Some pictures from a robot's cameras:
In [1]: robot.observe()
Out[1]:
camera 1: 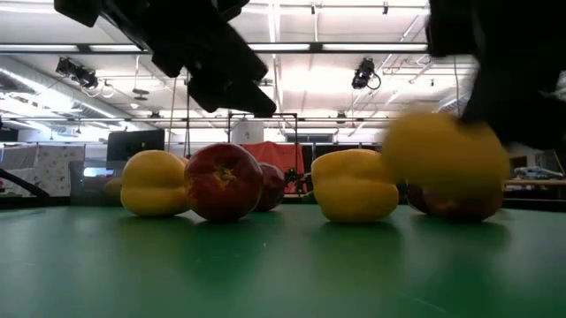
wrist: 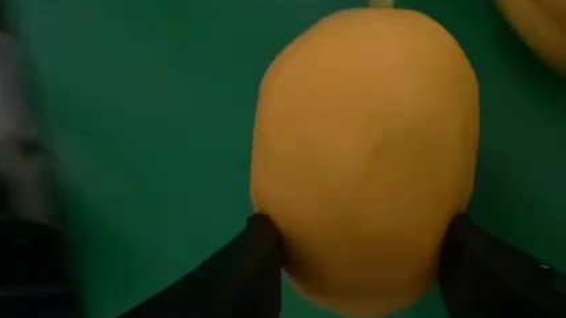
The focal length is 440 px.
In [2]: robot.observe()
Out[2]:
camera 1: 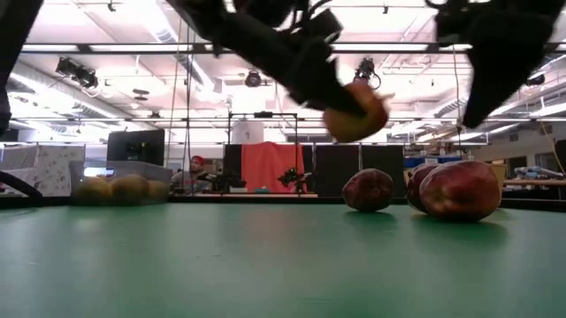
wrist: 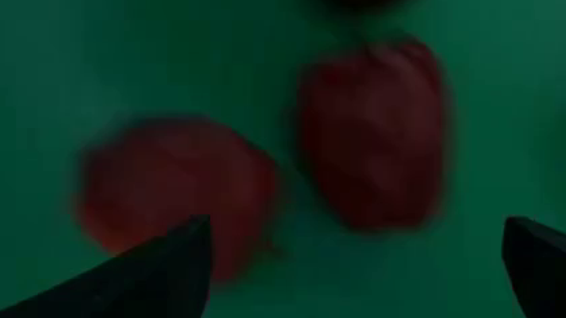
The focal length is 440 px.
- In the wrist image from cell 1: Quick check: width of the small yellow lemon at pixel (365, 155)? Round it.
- Approx. 0.05 meters.
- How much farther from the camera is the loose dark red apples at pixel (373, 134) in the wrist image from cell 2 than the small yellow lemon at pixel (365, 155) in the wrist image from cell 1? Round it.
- 0.08 meters.
